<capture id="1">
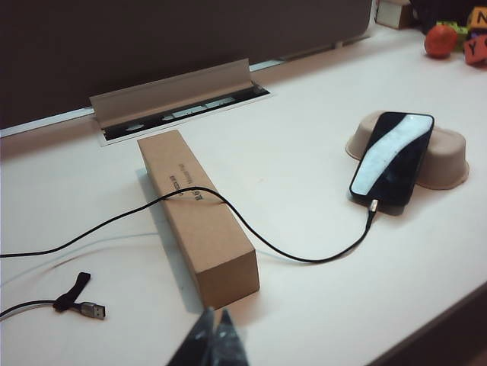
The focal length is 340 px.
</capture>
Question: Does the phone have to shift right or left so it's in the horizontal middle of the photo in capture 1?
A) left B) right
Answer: A)

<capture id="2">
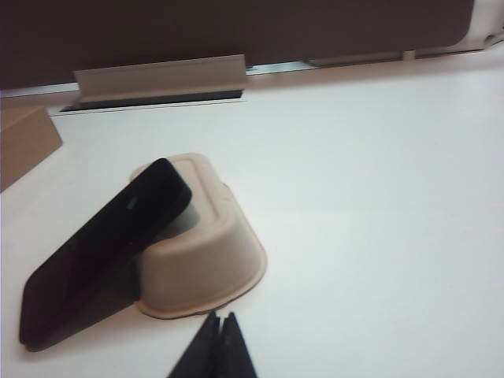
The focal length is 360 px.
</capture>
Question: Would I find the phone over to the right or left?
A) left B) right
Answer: A)

